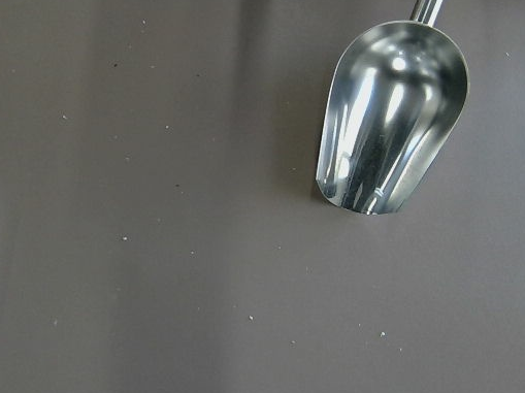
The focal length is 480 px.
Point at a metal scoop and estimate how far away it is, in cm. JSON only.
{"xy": [398, 93], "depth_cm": 36.4}
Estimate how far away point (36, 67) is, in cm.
39.9
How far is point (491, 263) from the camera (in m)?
0.374
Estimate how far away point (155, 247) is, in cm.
38.1
